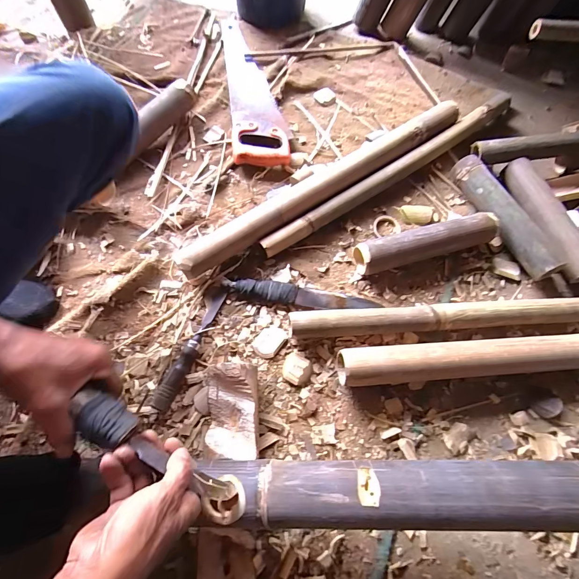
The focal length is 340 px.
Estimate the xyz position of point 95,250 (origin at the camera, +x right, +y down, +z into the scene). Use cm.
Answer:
(-34.7, -7.0, 59.9)

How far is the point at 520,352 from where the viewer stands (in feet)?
1.642

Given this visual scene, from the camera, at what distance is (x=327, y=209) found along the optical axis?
2.019 ft

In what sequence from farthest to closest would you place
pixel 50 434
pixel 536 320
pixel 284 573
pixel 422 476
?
1. pixel 536 320
2. pixel 284 573
3. pixel 422 476
4. pixel 50 434

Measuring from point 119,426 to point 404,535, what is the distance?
1.315 feet

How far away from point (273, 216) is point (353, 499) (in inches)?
16.86

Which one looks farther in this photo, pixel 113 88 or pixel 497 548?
pixel 497 548

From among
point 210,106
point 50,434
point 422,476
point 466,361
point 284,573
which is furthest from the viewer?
point 210,106

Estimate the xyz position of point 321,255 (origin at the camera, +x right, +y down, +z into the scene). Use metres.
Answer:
(0.059, -0.062, 0.617)

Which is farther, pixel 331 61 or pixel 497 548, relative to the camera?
pixel 331 61

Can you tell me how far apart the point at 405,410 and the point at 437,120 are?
571 mm

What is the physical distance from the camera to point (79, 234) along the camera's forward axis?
602mm

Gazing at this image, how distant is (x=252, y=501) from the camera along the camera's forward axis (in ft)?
1.203

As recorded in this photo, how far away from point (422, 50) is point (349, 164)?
0.477m

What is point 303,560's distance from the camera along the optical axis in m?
0.441

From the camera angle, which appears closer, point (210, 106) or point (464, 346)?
point (464, 346)

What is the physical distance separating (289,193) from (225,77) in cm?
37.0

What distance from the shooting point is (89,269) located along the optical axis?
585mm

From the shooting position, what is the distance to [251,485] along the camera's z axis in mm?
375

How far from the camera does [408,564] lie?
17.43 inches

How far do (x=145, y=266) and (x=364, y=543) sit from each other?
0.527m

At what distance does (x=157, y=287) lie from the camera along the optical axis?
58.0 cm

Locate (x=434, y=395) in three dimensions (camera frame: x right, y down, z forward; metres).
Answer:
(0.227, 0.166, 0.526)
